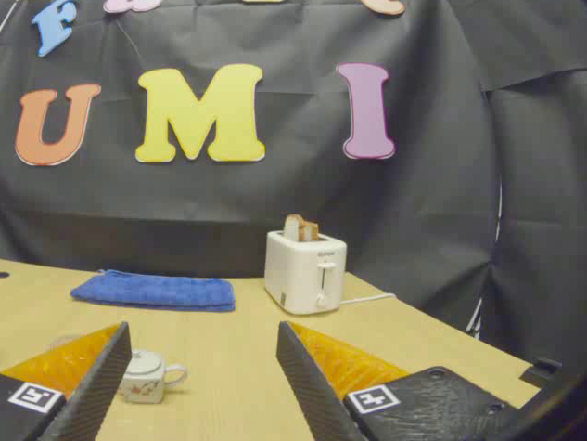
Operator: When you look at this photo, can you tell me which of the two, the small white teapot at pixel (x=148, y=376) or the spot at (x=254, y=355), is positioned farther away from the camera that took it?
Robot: spot at (x=254, y=355)
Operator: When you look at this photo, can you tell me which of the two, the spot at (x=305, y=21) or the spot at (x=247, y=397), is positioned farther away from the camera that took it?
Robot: spot at (x=305, y=21)
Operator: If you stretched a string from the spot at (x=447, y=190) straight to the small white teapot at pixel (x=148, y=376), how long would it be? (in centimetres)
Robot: 84.4
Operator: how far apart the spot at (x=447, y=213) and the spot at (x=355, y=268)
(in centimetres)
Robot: 32.8
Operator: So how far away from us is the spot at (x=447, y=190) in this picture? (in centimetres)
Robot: 78.3
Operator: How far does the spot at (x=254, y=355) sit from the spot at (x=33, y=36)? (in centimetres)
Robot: 132.7
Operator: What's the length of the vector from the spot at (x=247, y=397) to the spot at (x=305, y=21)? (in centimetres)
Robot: 105.5
